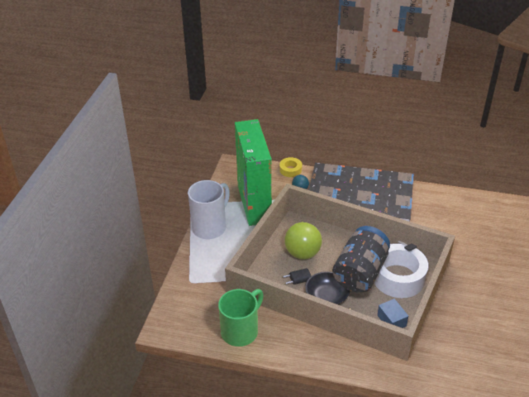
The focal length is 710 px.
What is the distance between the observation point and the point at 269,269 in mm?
1560

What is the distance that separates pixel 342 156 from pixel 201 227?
1.65 m

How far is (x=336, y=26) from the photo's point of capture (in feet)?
13.36

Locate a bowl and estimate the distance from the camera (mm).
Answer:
(326, 288), 1512 mm

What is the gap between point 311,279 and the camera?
1509 mm

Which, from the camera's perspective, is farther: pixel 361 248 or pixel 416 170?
pixel 416 170

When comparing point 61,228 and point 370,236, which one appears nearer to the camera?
point 370,236

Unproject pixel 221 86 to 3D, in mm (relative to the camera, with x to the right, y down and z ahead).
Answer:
(-220, -568, 3611)

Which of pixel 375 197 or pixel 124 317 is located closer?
pixel 375 197

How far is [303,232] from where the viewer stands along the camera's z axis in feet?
5.02

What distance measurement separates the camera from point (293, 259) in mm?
1582

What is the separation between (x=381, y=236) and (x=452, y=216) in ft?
1.01

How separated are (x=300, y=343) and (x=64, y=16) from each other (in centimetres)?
333.4

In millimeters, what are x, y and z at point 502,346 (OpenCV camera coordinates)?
(469, 291, 1404)

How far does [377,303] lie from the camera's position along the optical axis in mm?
1483

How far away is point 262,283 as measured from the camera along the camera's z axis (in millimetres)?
1438

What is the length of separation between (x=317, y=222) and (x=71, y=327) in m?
0.66

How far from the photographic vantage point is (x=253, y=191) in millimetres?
1599
